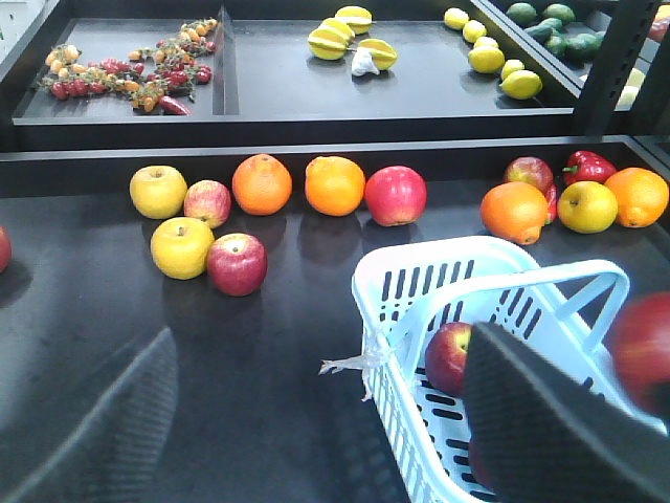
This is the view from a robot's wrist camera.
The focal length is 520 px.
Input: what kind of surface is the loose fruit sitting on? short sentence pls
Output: It's sitting on a dark, smooth, flat surface that looks like a produce display.
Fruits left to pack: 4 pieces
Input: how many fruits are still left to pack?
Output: 4 pieces
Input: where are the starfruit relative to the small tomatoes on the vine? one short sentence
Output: The starfruit are to the right of the small tomatoes, in the next section of the back display.
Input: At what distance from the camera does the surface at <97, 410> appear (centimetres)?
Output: 8.6
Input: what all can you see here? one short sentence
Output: A white slotted basket, red and yellow apples, oranges, a red pepper, and trays of small tomatoes, starfruit, lemons and dark green produce.
